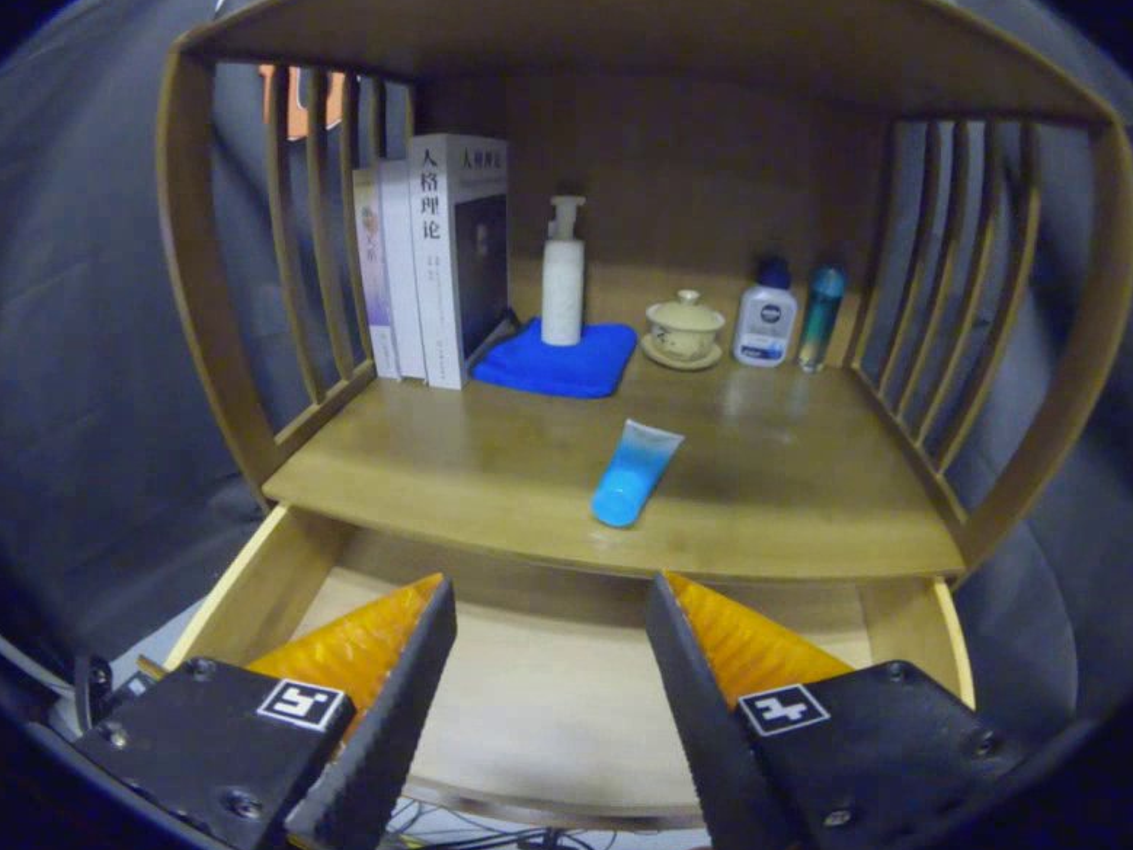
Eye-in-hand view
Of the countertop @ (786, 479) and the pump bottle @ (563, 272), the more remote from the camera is the pump bottle.
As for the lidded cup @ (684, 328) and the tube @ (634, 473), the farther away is the lidded cup.
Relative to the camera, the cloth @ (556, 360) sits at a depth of 0.46 m.
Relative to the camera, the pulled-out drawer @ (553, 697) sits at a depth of 0.27 m.
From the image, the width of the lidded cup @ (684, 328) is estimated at 0.07 m.
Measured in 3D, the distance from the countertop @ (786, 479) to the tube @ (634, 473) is 0.12 m.
